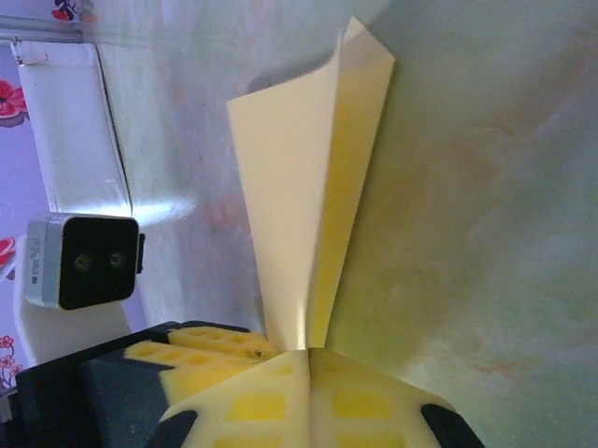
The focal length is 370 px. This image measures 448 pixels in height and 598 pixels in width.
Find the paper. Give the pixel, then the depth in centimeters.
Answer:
[290,187], 12.5 centimeters

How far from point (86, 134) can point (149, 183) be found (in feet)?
0.627

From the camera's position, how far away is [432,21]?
7.1 cm

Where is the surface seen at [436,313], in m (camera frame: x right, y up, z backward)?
(0.032, -0.021, -0.085)

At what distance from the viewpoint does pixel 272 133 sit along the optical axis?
0.421 feet

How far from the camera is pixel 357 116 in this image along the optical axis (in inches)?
3.62

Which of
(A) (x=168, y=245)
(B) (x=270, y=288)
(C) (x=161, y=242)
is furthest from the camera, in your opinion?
(C) (x=161, y=242)

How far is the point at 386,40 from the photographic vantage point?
0.269 ft

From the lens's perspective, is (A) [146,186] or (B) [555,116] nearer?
(B) [555,116]

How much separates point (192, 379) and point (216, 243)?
0.097 metres

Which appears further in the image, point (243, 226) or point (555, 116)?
point (243, 226)

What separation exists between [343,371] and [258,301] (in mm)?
103

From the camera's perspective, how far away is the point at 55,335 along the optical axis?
161 mm

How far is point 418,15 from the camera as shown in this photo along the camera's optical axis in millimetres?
74

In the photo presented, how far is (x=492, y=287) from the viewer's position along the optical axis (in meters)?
0.072

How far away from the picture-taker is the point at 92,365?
14.3cm

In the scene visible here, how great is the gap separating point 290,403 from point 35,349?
0.145m

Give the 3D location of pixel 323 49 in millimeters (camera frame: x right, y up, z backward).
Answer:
(6, 49, -100)
